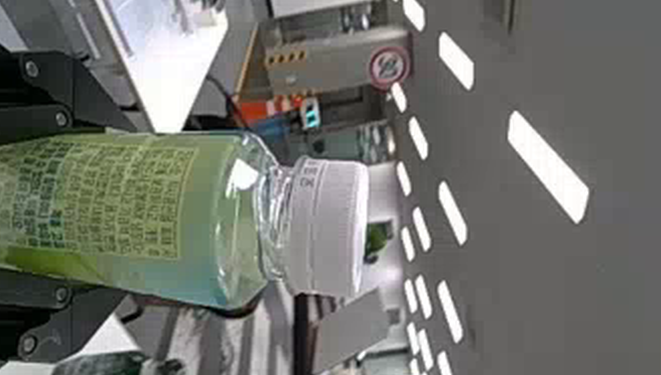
The picture puts the spot at pixel (504,59) at a depth of 4.04 m.
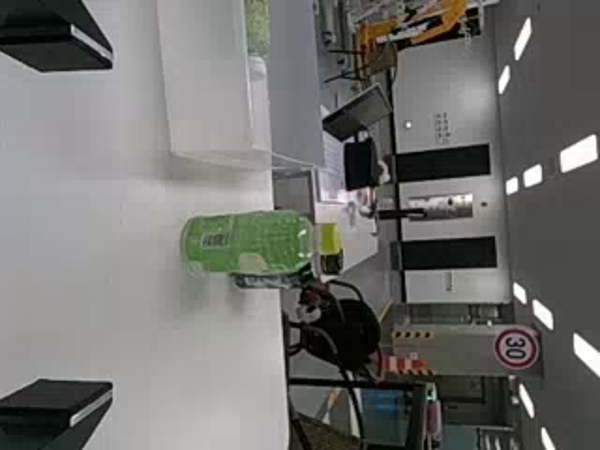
The picture puts the spot at pixel (484,272) at a depth of 7.09 m.
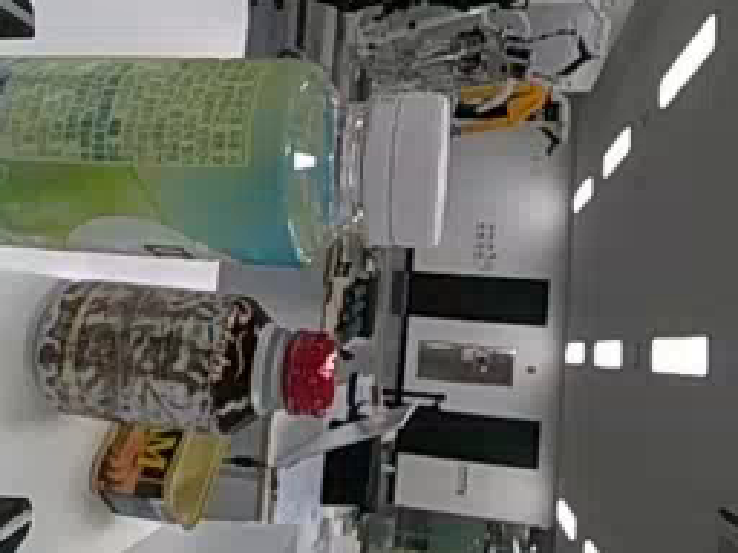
The picture puts the spot at pixel (292,444) at a depth of 1.19 m.
